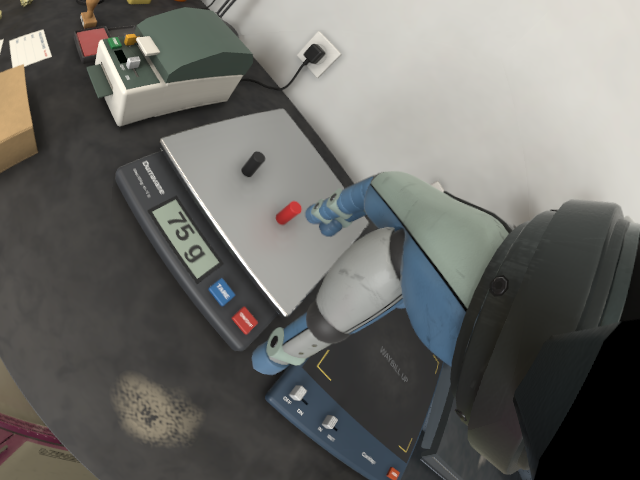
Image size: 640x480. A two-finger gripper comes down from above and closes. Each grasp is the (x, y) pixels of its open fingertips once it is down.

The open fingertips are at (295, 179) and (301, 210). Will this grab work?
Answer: No

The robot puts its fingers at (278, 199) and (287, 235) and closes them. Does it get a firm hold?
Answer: Yes

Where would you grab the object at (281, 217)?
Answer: [[274, 205], [293, 228]]

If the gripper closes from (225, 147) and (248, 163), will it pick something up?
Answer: No

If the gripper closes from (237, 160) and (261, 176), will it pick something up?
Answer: Yes

